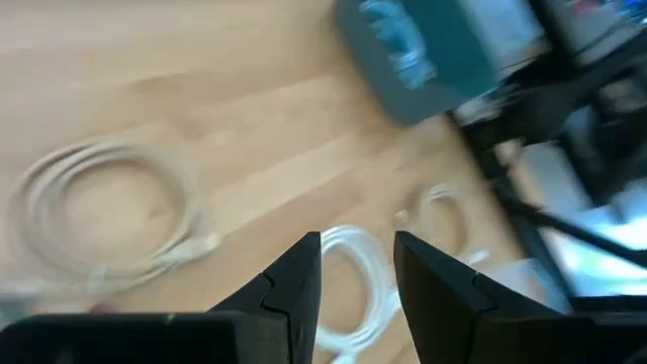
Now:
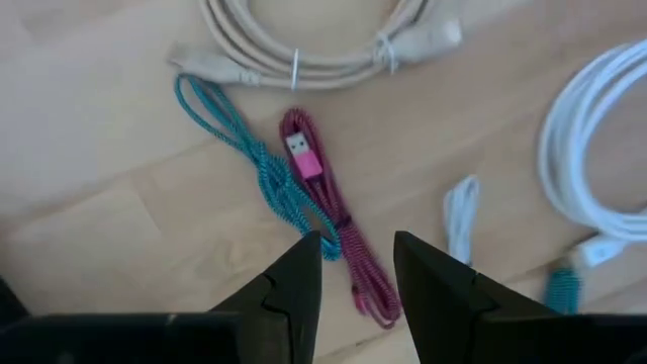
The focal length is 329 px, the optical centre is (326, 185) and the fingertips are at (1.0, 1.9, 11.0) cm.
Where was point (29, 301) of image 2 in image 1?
out of view
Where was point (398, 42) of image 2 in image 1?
[178, 250]
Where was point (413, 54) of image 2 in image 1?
[190, 256]
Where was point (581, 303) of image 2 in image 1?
out of view
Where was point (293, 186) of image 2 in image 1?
out of view
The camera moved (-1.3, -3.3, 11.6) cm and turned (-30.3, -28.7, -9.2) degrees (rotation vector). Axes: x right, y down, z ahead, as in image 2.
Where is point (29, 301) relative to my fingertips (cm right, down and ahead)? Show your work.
Same point in image 1: out of view, so can't triangulate
Depth ≈ 23.8 cm
Right of the camera ≈ -21.8 cm
Down from the camera ≈ 8.5 cm
From the fingertips = (right, down, depth) - fingertips = (-21.8, 8.5, 23.8) - (1.0, 1.9, 11.0) = (-22.8, 6.6, 12.8) cm
Between the fingers? no
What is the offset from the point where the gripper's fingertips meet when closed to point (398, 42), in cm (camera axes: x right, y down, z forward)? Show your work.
Same point in image 1: (178, 250)
Lens distortion: small
Corrected for the turn = (178, 250) rotated by (30.3, 28.7, 9.2) degrees = (358, 59)
Disparity in x = 358 - 398 = -40 px
Pixels from centre = 358 - 326 = 32 px
Depth = (focal length · move right - pixels from centre · move ahead) / disparity = (329 · (-1.3) - 32 · 11.6) / (-40) = (-427.7 - 371.2) / (-40) = -798.9 / (-40) = 20.0 cm
Right of the camera = (x - centre x) · depth / focal length = (398 - 326) · 20.0 / 329 = 4.4 cm
Down from the camera = (y - centre y) · depth / focal length = (42 - 185) · 20.0 / 329 = -8.7 cm
From the fingertips = (right, down, depth) - fingertips = (4.4, -8.7, 20.0) - (1.0, 1.9, 11.0) = (3.4, -10.6, 9.0) cm
Between the fingers? no
